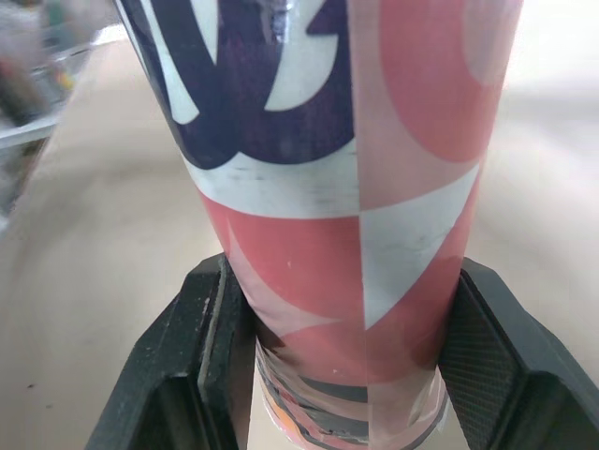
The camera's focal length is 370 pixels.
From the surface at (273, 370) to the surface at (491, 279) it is 4.8 centimetres.
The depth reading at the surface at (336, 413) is 7.7 centimetres.
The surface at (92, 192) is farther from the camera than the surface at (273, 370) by 16.8 centimetres.
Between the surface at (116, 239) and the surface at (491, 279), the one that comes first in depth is the surface at (491, 279).
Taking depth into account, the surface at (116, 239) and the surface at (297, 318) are 17.9 centimetres apart.
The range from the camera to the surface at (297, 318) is 6.1 centimetres.
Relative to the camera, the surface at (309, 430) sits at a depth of 8.6 centimetres.
